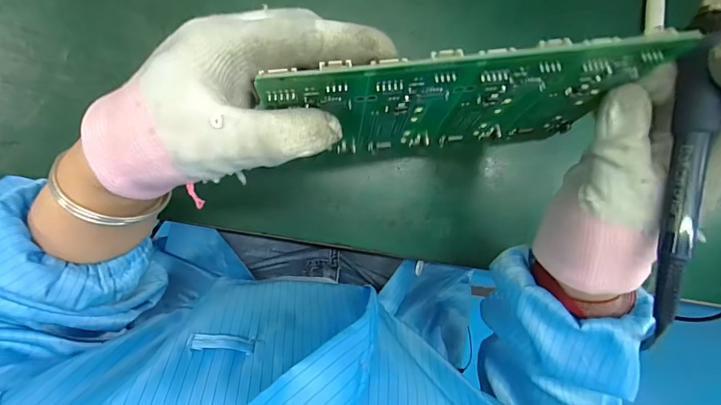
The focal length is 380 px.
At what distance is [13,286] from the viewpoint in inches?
7.39

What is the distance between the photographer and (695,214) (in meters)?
0.185

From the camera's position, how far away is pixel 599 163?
8.08 inches

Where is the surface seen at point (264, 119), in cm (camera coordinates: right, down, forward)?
(-4.1, -3.6, 16.1)

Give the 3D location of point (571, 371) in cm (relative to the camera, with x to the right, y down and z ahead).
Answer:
(13.1, 10.6, 24.0)

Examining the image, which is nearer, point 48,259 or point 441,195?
point 48,259

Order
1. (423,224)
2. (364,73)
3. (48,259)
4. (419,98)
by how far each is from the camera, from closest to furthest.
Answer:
(364,73) → (419,98) → (48,259) → (423,224)

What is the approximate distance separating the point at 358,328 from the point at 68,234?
16.5 centimetres

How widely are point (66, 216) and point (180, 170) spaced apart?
86 millimetres

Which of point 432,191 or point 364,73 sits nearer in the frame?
point 364,73

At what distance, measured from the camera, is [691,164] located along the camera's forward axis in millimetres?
186

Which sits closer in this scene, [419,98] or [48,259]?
[419,98]

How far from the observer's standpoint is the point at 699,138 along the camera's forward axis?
18.5 centimetres

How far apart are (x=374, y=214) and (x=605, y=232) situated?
180 mm

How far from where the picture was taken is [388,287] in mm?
391

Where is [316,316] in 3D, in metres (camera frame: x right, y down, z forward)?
(-0.029, 0.074, 0.245)

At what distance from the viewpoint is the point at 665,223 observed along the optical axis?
0.190 m

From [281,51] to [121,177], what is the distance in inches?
3.86

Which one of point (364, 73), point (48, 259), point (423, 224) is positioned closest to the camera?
point (364, 73)

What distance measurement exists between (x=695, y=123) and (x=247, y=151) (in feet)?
0.691

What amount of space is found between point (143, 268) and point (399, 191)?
210 mm

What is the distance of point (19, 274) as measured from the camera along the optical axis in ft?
0.626

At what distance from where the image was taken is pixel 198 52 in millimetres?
153
